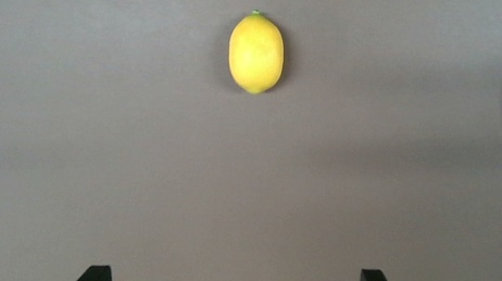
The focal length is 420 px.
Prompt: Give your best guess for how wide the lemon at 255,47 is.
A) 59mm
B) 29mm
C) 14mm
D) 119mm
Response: A) 59mm

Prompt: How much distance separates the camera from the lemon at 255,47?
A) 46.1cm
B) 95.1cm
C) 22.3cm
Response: A) 46.1cm

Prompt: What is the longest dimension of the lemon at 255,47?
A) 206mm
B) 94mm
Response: B) 94mm

